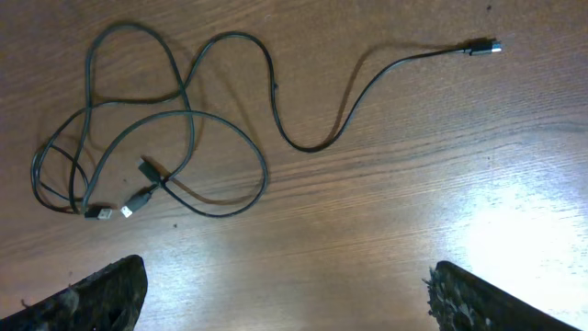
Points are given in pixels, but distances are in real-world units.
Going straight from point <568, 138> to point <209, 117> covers 321 mm.
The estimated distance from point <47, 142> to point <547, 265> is 555 mm.
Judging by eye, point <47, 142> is 341 mm from the camera.
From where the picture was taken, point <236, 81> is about 286 mm away.
